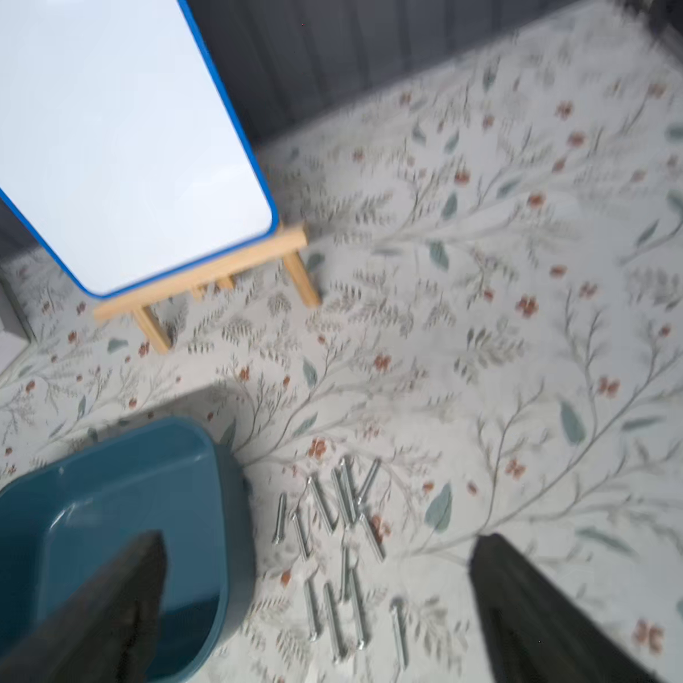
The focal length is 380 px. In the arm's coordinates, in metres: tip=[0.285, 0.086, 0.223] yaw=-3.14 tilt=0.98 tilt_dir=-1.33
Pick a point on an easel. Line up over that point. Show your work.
Easel: pixel (287, 240)
Going straight down, the gripper lands at: (423, 550)
Error right in the picture ≈ -0.078 m
Error up in the picture ≈ 0.211 m
Picture right, in the arm's axes = (cos(yaw), sin(yaw)) = (cos(-3.14), sin(-3.14)) = (-1.000, -0.002)
Picture up, in the arm's axes = (-sin(yaw), cos(yaw)) = (0.002, -1.000)
Move = error right · picture right + error up · picture up = -0.078 · (-1.000, -0.002) + 0.211 · (0.002, -1.000) = (0.078, -0.211) m
New position = tip + move = (0.285, 0.086) + (0.078, -0.211) = (0.363, -0.125) m
Distance to move = √(0.078² + (-0.211)²) = 0.225 m
Already lined up (within 0.02 m)? 0.225 ≥ 0.02, so no
